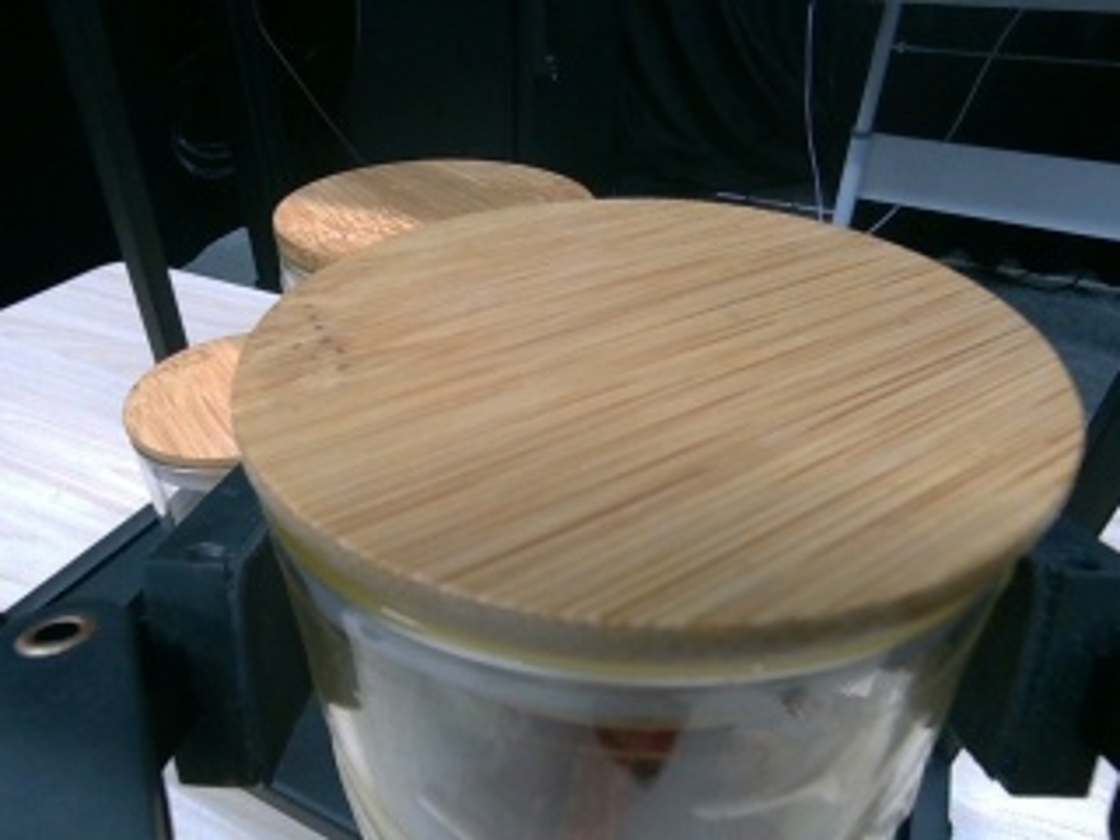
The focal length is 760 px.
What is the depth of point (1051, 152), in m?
1.620
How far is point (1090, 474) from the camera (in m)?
0.153
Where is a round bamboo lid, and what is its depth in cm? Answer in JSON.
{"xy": [176, 407], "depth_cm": 21.5}
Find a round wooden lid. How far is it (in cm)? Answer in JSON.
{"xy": [663, 428], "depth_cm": 6.3}
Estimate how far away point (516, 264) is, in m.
0.088
